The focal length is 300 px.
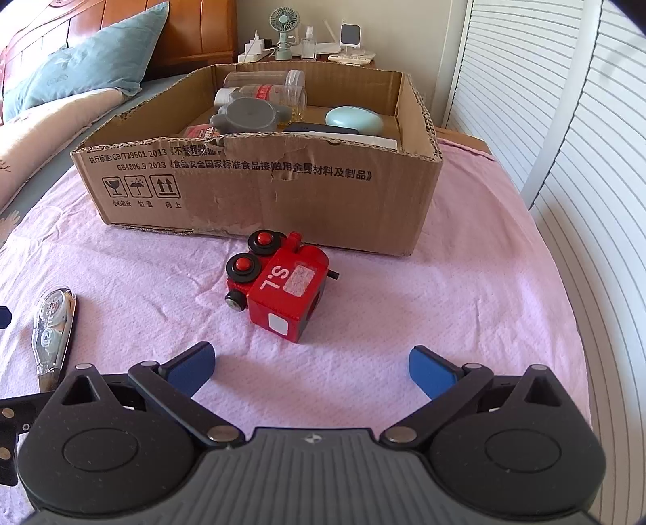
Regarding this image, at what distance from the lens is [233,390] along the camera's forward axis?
140mm

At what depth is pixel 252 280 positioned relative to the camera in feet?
0.497

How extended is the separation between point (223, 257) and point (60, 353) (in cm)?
13.0

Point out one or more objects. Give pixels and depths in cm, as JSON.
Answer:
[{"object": "cardboard box", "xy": [259, 190], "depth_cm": 16.6}, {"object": "red toy train", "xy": [279, 282], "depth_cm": 14.8}]

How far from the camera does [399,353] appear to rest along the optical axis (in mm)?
154

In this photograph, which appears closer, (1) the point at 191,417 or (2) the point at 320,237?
(1) the point at 191,417

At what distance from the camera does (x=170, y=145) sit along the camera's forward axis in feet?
0.487

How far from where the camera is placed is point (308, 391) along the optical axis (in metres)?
0.141

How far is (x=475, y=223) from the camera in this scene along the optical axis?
221 mm

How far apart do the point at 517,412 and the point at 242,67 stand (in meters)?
0.417

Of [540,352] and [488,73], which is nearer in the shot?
[540,352]

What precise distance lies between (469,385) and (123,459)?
0.282 feet

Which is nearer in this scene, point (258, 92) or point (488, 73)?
point (258, 92)

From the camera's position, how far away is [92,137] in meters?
0.171

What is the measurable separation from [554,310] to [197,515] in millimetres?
234

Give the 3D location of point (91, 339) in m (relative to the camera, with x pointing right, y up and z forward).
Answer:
(-0.142, -0.040, 0.152)

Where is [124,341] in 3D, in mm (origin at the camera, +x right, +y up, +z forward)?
(-113, -39, 153)

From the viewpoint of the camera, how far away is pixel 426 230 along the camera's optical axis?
215 millimetres
